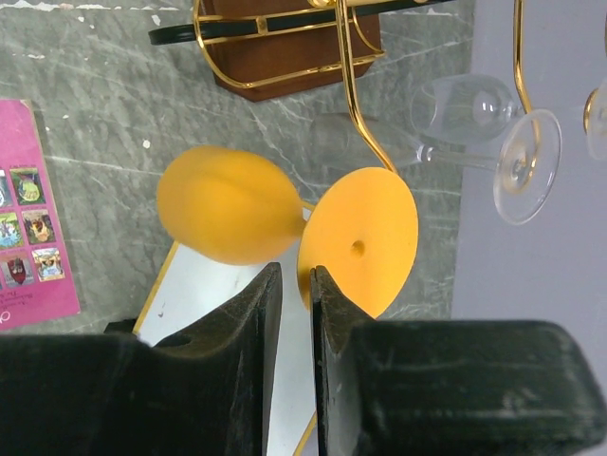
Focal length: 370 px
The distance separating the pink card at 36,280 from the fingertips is 313 mm.
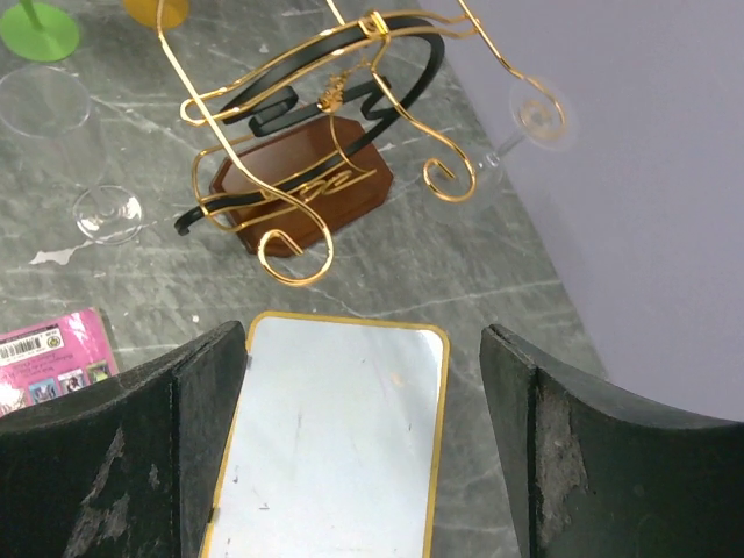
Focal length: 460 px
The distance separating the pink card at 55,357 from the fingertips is 428 mm.
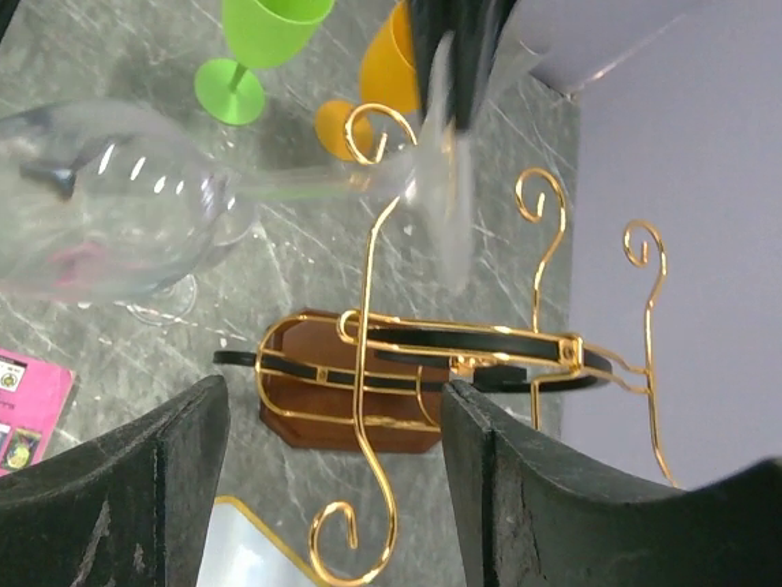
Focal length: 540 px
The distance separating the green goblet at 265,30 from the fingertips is 375 mm.
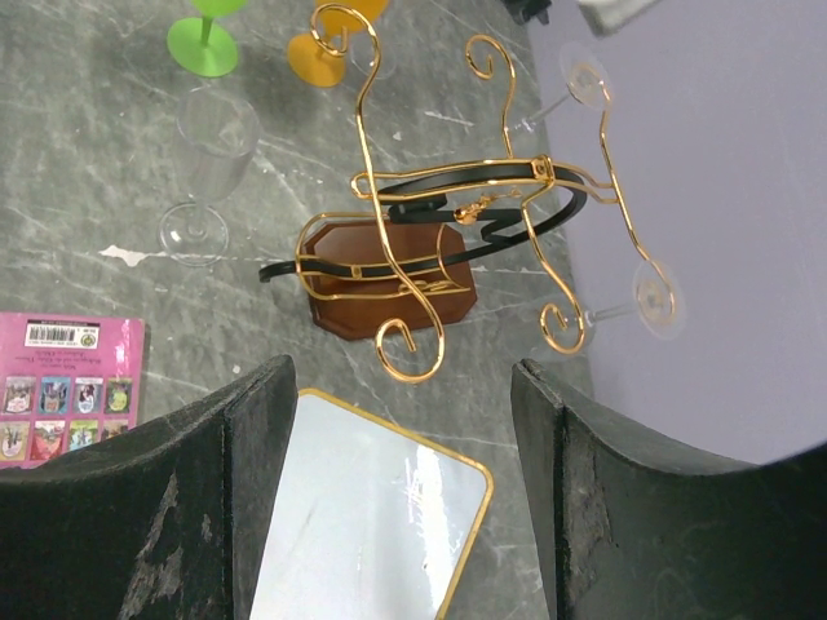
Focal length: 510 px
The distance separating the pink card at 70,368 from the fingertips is 418 mm.
